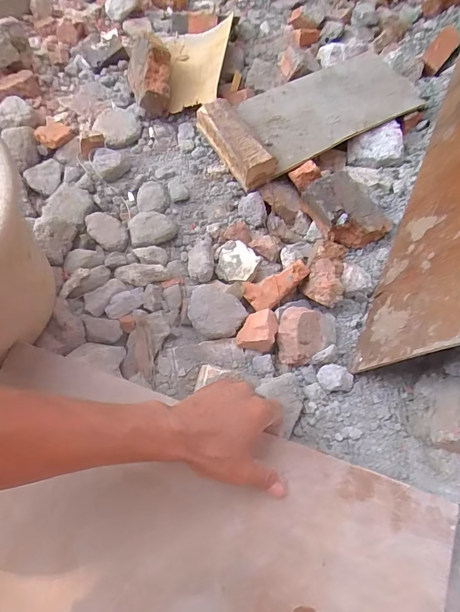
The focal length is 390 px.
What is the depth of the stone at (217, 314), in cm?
51.1
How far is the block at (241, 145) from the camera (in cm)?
61.4
